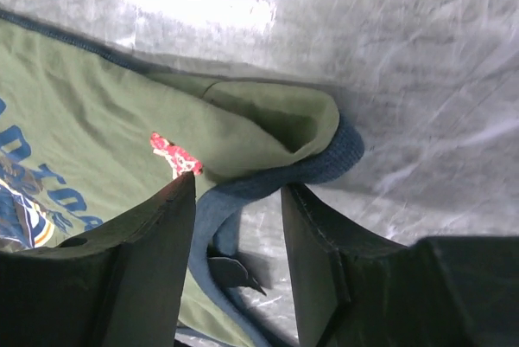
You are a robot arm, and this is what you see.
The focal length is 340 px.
- the garment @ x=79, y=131 offset from the jaw tips along pointing direction (millimetres): 28
- TCP approach distance the orange-and-blue graphic @ x=15, y=217 (millimetres): 50
- lateral correction for the garment: left
- hand lateral shift for the orange-and-blue graphic @ x=15, y=217 (millimetres): 198 left
